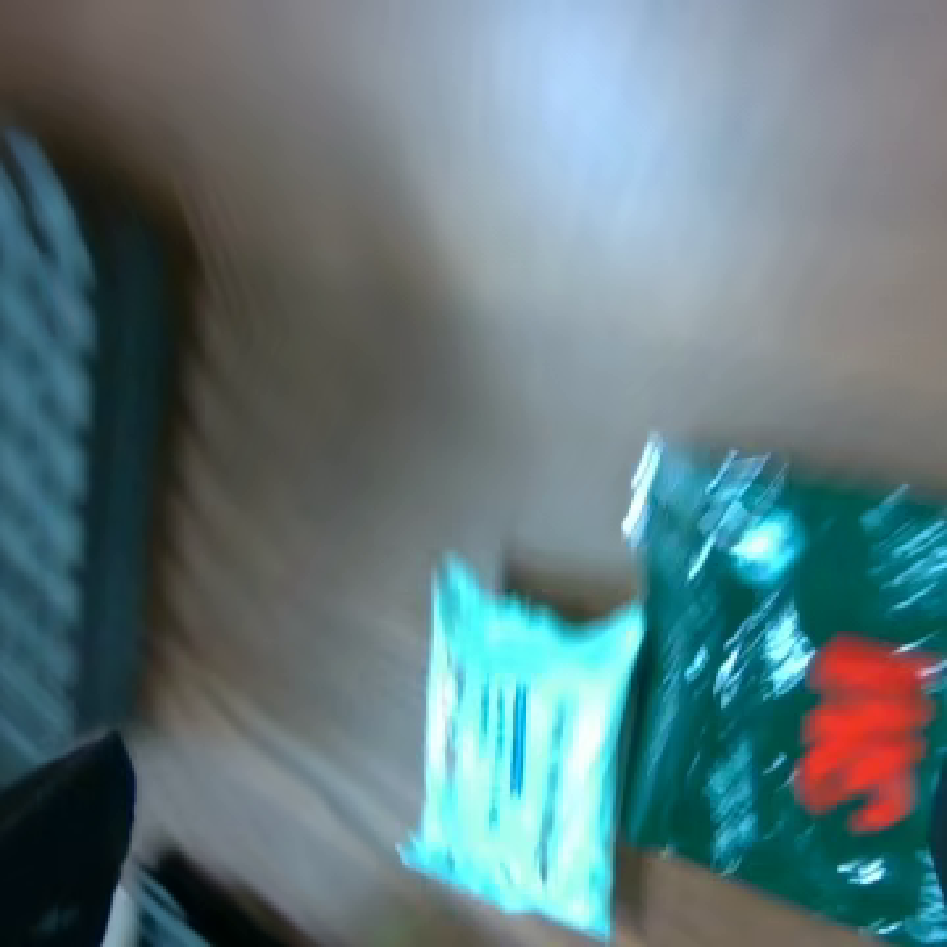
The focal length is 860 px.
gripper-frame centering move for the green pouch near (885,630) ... 10 cm right, 7 cm down
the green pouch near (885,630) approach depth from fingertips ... 12 cm
